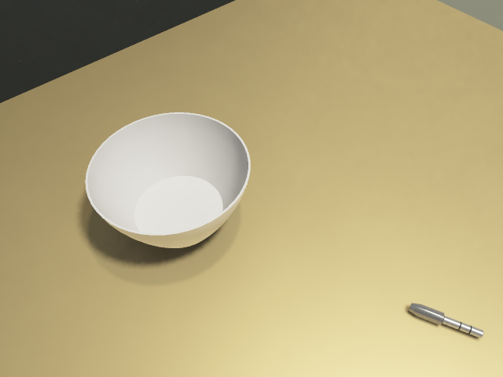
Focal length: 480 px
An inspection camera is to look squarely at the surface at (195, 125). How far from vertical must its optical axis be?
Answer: 73 degrees.
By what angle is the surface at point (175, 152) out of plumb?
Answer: 27 degrees.
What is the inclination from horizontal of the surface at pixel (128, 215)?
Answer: 60 degrees.
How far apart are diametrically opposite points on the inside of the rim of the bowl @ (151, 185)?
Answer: 132 millimeters.
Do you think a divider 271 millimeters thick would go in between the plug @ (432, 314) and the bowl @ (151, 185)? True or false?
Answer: False.
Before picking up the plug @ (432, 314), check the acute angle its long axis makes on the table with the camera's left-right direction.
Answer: 25 degrees.
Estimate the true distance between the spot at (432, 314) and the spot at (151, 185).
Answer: 270 millimeters.
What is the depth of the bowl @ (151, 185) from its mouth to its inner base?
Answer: 57 millimeters.
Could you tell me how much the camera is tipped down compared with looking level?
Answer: 50 degrees.
